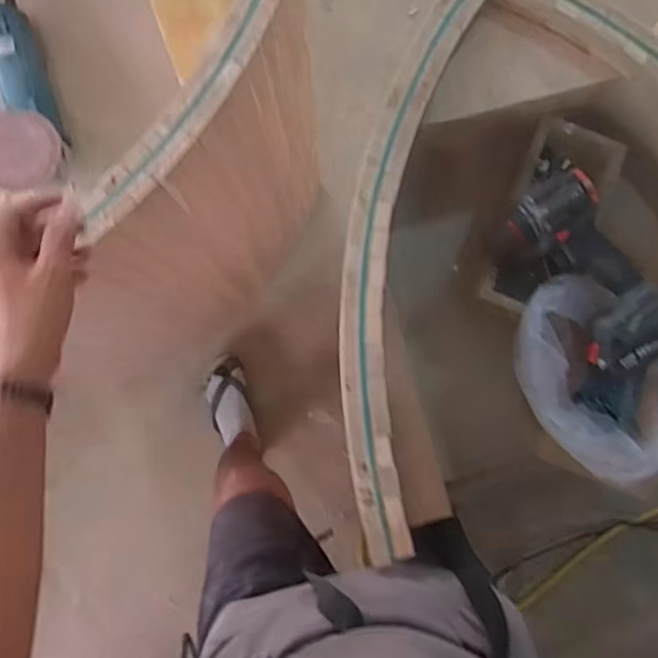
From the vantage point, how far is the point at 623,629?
1534 millimetres

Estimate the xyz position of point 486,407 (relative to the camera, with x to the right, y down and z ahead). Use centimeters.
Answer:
(36.7, 18.0, 137.0)

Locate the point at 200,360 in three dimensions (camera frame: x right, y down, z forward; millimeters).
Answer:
(-302, 72, 1490)

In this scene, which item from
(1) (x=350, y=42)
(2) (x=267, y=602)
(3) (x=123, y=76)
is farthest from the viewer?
(1) (x=350, y=42)

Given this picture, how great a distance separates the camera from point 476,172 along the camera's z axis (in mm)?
896

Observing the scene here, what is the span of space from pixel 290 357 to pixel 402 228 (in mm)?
773

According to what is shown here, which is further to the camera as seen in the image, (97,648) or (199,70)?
(97,648)

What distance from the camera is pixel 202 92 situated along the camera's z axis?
25.82 inches

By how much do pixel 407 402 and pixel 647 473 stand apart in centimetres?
26.3

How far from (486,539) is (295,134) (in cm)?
101.8

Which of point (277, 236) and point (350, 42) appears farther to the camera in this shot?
point (350, 42)

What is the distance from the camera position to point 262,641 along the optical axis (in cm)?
54.9

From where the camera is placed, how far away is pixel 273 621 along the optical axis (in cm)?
56.8

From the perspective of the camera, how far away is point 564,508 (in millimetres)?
1348

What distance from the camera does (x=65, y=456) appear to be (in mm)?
1561

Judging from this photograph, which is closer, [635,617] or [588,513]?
[588,513]

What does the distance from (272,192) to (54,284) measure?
0.66 metres

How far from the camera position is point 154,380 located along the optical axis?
1523 millimetres

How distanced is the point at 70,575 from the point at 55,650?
0.554 feet

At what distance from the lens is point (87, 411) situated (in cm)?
155.4

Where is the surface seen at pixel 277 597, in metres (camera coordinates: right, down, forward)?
(-0.047, 0.260, 0.603)

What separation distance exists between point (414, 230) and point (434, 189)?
7.3 cm

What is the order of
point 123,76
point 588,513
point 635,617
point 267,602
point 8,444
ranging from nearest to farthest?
point 8,444, point 267,602, point 123,76, point 588,513, point 635,617
